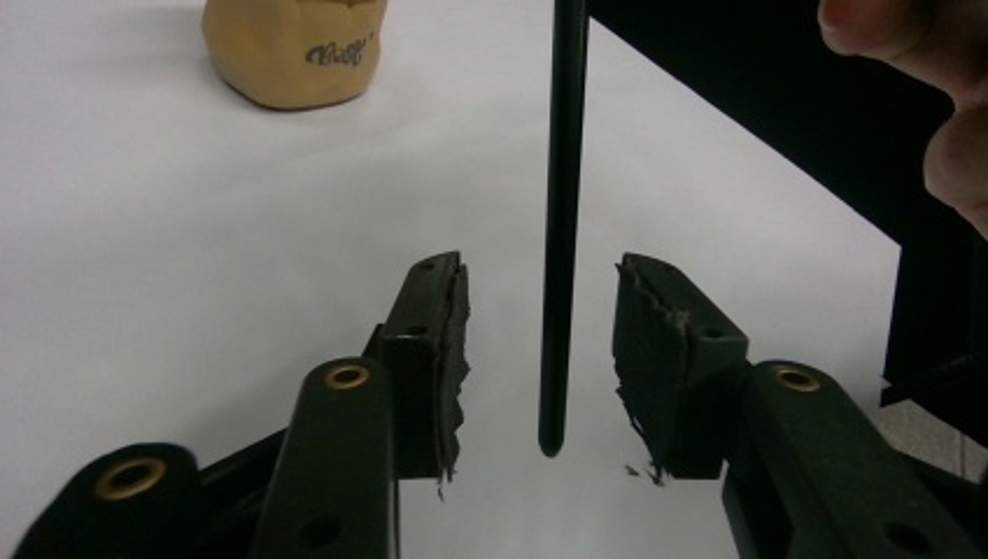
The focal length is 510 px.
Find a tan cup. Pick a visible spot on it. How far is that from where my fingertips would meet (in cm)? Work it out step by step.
Where the fingertips would meet: pixel (539, 308), depth ≈ 11.2 cm
Tan cup: pixel (292, 47), depth ≈ 22.2 cm
Ahead = object depth - fingertip depth = 22.2 - 11.2 = 11.0 cm
Right of the fingertips ≈ -9.9 cm
Down from the fingertips ≈ -10.9 cm
Total distance = sqrt(ahead^2 + right^2 + down^2) = sqrt(11.0^2 + (-9.9)^2 + (-10.9)^2) = 18.4 cm
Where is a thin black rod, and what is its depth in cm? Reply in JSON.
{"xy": [565, 52], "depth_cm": 7.3}
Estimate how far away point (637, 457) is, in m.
0.199
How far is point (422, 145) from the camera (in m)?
0.274
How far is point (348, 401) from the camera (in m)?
0.067
